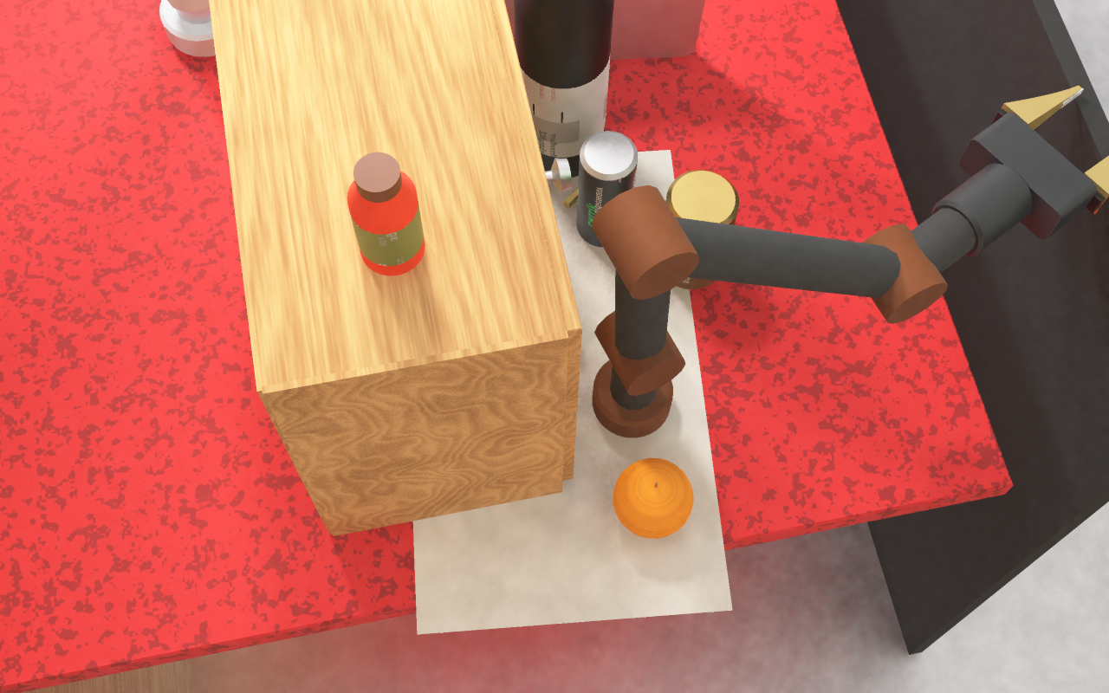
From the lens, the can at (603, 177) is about one hundred twenty-one centimetres away.
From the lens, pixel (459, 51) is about one hundred two centimetres away.
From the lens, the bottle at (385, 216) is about eighty-seven centimetres away.
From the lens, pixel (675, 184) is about one hundred twenty-two centimetres away.
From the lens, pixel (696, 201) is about one hundred twenty-one centimetres away.
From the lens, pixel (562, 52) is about one hundred seventeen centimetres away.
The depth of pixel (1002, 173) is one hundred twelve centimetres.
